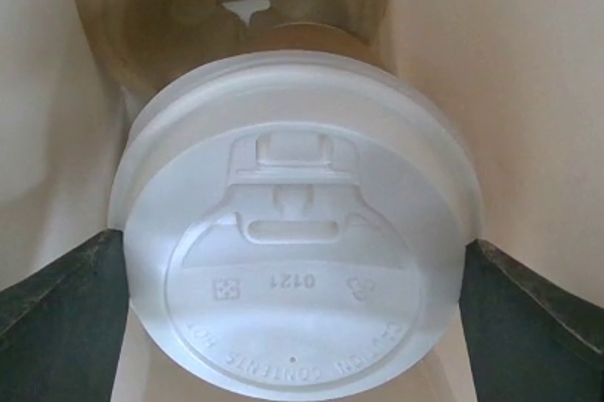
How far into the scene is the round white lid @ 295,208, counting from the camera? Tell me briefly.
The distance from the camera to the round white lid @ 295,208 is 5.1 in.
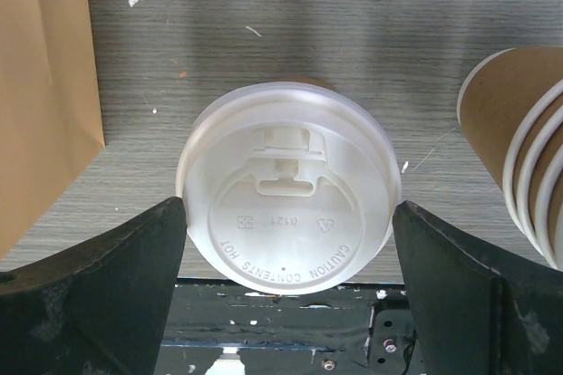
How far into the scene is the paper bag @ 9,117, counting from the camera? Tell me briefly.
The distance from the camera to the paper bag @ 9,117 is 5.7 in.
